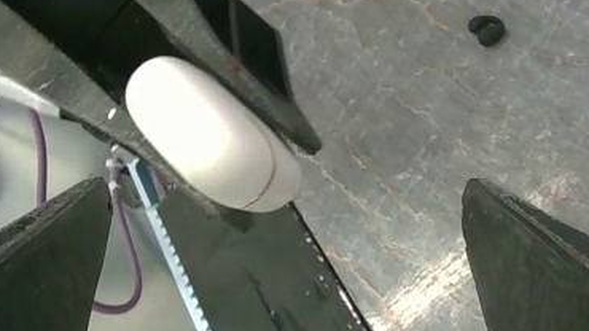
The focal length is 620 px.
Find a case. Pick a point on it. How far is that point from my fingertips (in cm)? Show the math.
Where the fingertips would meet: at (285, 195), depth ≈ 14.9 cm
Case: at (204, 136), depth ≈ 16.0 cm
Forward = object depth - fingertip depth = 16.0 - 14.9 = 1.1 cm
Right of the fingertips ≈ -2.1 cm
Down from the fingertips ≈ -1.4 cm
Distance = √(forward² + right² + down²) = √(1.1² + (-2.1)² + (-1.4)²) = 2.8 cm
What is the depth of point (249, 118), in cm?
16.7
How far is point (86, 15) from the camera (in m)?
0.21
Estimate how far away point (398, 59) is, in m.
0.50
